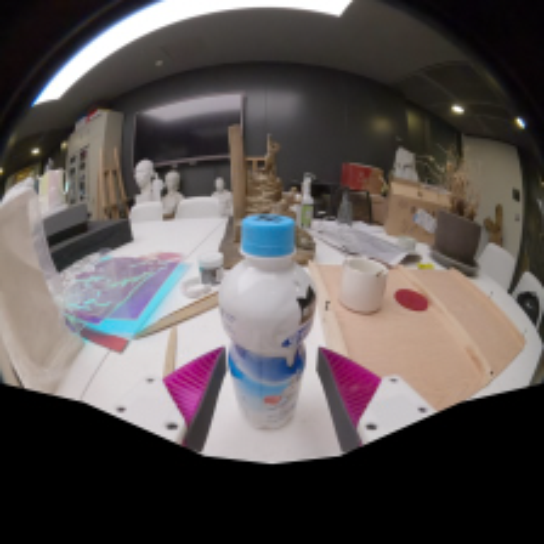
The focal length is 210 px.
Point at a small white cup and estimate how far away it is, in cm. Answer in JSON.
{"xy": [363, 285], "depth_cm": 34.9}
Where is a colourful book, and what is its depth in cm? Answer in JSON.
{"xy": [127, 292], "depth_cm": 35.0}
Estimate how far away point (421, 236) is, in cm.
87.7
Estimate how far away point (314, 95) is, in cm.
192.4
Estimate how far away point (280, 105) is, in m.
1.978
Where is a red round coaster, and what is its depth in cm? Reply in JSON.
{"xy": [411, 299], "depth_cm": 40.4}
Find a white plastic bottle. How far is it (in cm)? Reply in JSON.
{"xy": [265, 329], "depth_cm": 10.0}
